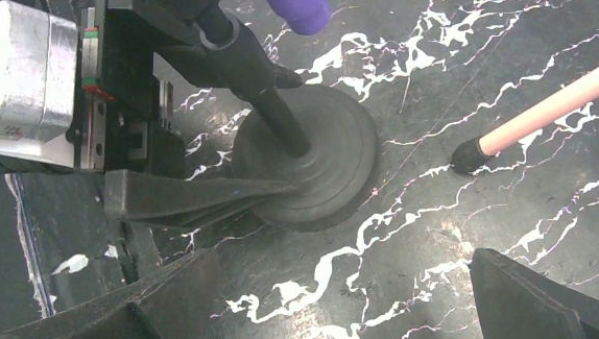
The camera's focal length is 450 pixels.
Q: Let me know the depth of the point at (85, 163). Answer in millimetres. Roughly is fine. Number only.
A: 219
Q: Let me know the depth of the point at (57, 140). Answer in millimetres. Roughly is fine. Number only.
A: 207
Q: Let me know the depth of the point at (134, 137). Answer in millimetres. Roughly is fine. Number only.
A: 258
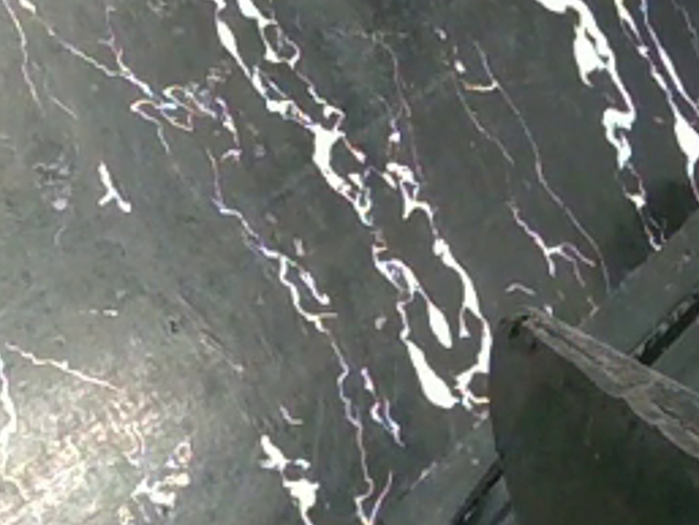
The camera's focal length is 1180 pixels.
Q: Let me know the depth of the point at (352, 180). Answer in millimetres. Roughly is fine. Number only.
A: 397
Q: Let me know the depth of the point at (123, 213). Answer in millimetres. Roughly is fine. Number only.
A: 342
Q: Let me know the depth of the point at (221, 259). Answer in millimetres. Roughly is fine. Number only.
A: 360
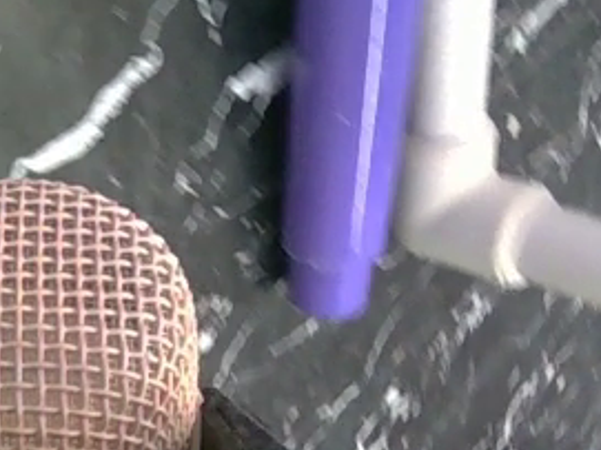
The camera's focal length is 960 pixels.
Q: Let me know the depth of the point at (178, 227). Answer in millimetres. Roughly is fine. Number only.
A: 283
Q: Let me know the depth of the point at (14, 420). Answer in millimetres. Roughly is fine. Number only.
A: 100
Q: Let me know the depth of the point at (29, 415). Answer in millimetres. Roughly is fine. Number only.
A: 101
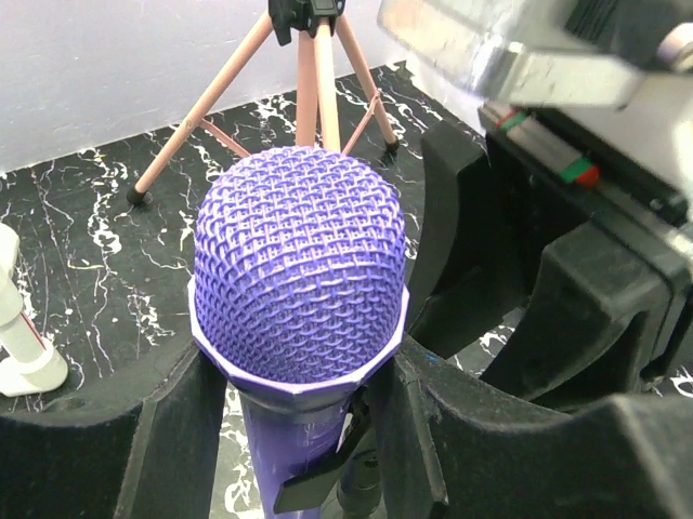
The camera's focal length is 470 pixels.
Q: Let me know the depth of the point at (459, 55). Answer in millimetres. Roughly is fine. Number only.
A: 79
Q: Let me know the depth of the point at (613, 477). Answer in millimetres. Roughly is fine. Number only.
A: 33
Q: Let me know the depth of the point at (277, 436). Answer in millimetres. Roughly is fine. Number only.
A: 120
